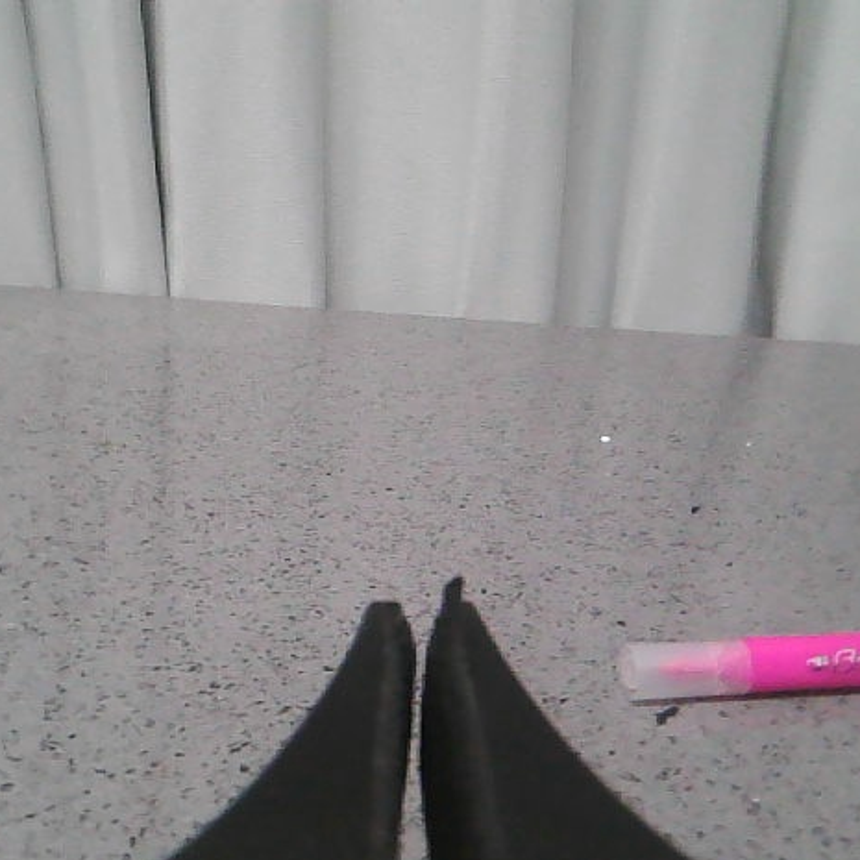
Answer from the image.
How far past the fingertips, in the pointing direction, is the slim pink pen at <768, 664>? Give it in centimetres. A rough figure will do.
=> 12
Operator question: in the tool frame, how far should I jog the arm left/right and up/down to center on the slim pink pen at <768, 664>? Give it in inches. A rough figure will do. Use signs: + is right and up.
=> 4, -4
